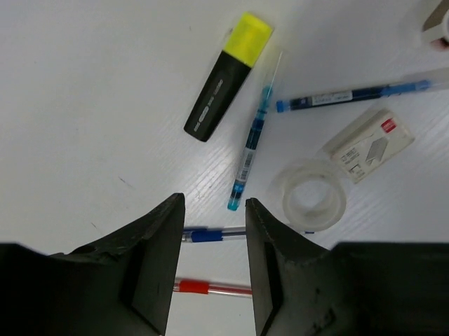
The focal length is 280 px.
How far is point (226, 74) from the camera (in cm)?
21.6
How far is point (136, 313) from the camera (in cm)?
7.4
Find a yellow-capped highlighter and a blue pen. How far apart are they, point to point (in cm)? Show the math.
Yellow-capped highlighter: pixel (248, 38), depth ≈ 20.7 cm
Blue pen: pixel (245, 164), depth ≈ 23.8 cm
Gap in the image plane ≈ 9.5 cm
Depth gap = 23.8 - 20.7 = 3.1 cm
Straight-line distance = √(gap in the image plane² + depth gap²) = √(9.5² + 3.1²) = 10.0 cm
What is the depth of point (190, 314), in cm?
29.5
